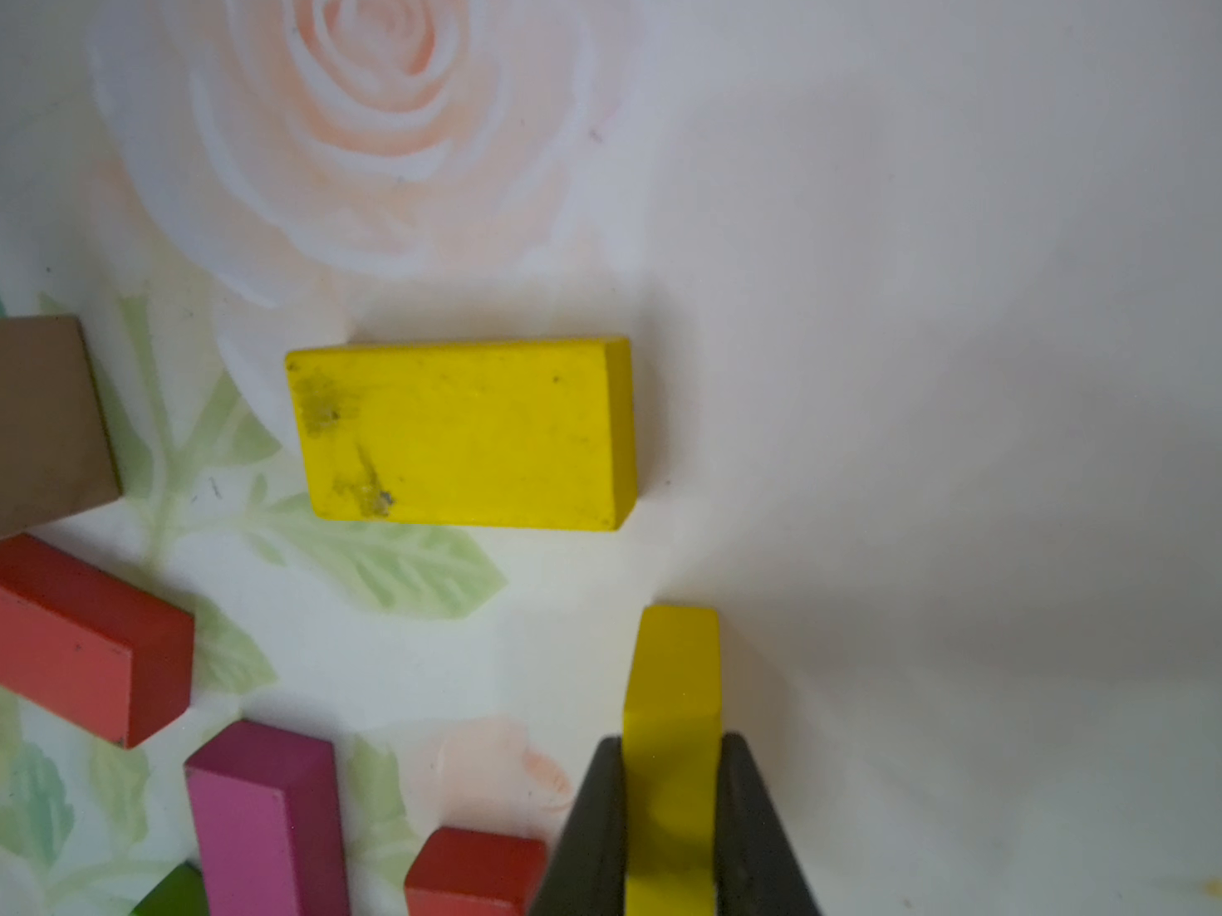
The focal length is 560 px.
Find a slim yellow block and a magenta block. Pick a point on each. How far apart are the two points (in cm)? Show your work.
Slim yellow block: pixel (470, 433), depth ≈ 10.0 cm
Magenta block: pixel (260, 779), depth ≈ 13.4 cm
Gap across the image ≈ 9.9 cm
Depth gap = 13.4 − 10.0 = 3.4 cm
Distance = √(gap across the image² + depth gap²) = √(9.9² + 3.4²) = 10.5 cm
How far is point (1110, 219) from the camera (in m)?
0.087
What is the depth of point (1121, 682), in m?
0.103
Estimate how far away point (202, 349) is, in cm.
12.6
